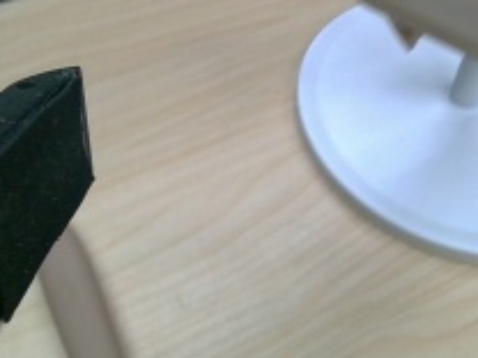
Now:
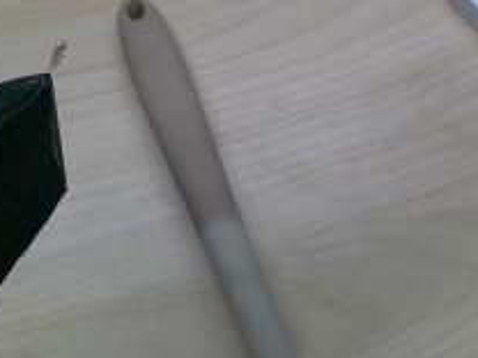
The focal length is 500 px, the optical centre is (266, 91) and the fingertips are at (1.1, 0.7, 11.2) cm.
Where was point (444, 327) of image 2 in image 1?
out of view
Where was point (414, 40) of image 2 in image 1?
[298, 222]
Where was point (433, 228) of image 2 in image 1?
out of view
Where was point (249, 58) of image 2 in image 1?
[155, 259]
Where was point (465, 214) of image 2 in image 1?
out of view
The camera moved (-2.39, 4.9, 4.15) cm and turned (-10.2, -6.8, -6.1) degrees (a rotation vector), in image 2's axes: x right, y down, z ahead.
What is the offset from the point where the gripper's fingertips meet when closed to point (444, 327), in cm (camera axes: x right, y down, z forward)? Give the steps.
In image 1: out of view, so can't triangulate
Estimated depth ≈ 16.6 cm
Right of the camera = (x - centre x) * depth / focal length = (444 - 266) * 16.6 / 500 = 5.9 cm
Down from the camera = (y - centre y) * depth / focal length = (327 - 91) * 16.6 / 500 = 7.8 cm
From the fingertips = (right, down, depth) - fingertips = (5.9, 7.8, 16.6) - (1.1, 0.7, 11.2) = (4.8, 7.1, 5.4) cm
Between the fingers? no
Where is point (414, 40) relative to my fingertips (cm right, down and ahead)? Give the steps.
In image 1: (298, 222)
Lens distortion: small
Corrected for the turn = (298, 222) rotated by (10.2, 6.8, 6.1) degrees = (347, 137)
Shift in y = 137 - 40 = 97 px
Pixels from centre = 137 - 91 = 46 px
Depth = (focal length * move down - pixels from centre * move ahead) / shift = (500 * 4.9 - 46 * 4.15) / 97 = (2450 - 190.9) / 97 = 2259.1 / 97 = 23.3 cm
Right of the camera = (x - centre x) * depth / focal length = (414 - 266) * 23.3 / 500 = 6.9 cm
Down from the camera = (y - centre y) * depth / focal length = (40 - 91) * 23.3 / 500 = -2.4 cm
From the fingertips = (right, down, depth) - fingertips = (6.9, -2.4, 23.3) - (1.1, 0.7, 11.2) = (5.8, -3.1, 12.1) cm
Between the fingers? no
